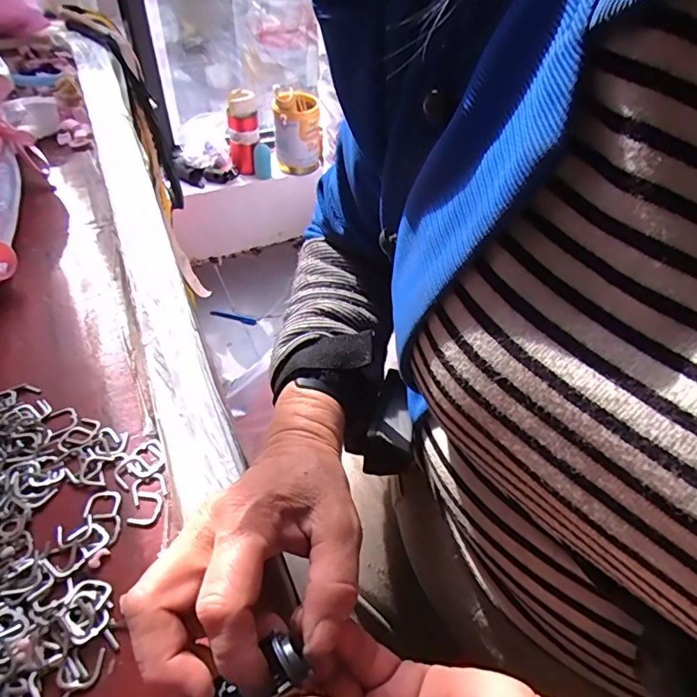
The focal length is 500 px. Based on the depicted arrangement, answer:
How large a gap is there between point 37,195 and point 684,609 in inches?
23.19

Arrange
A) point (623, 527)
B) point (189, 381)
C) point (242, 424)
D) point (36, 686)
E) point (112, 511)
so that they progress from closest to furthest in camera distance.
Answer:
point (623, 527)
point (36, 686)
point (112, 511)
point (189, 381)
point (242, 424)

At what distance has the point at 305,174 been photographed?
147.1 cm

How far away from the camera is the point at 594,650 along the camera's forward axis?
0.225 metres

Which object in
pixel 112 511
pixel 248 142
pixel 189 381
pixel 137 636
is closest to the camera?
pixel 137 636

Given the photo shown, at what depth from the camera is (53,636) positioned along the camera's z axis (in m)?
0.243

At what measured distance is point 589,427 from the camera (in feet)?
0.503

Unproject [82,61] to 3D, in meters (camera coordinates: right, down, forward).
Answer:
(-0.345, -0.373, 0.648)

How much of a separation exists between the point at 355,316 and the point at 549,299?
6.23 inches

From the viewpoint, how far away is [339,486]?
235 mm

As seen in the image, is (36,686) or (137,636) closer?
(137,636)

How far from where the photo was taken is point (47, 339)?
1.230 feet

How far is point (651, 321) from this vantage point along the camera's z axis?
0.147 m

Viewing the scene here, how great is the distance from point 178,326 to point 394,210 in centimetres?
20.2

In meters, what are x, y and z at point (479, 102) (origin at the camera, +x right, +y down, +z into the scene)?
(0.045, -0.085, 0.173)

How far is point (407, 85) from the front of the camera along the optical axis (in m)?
0.197

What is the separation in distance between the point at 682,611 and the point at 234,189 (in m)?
1.406

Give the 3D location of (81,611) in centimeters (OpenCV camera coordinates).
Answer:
(-13.5, 13.3, 25.3)

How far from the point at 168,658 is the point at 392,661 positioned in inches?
3.81

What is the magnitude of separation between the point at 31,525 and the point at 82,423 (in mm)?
68

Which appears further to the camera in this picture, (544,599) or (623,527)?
(544,599)

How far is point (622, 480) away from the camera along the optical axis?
0.492ft

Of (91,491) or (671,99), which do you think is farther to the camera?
(91,491)
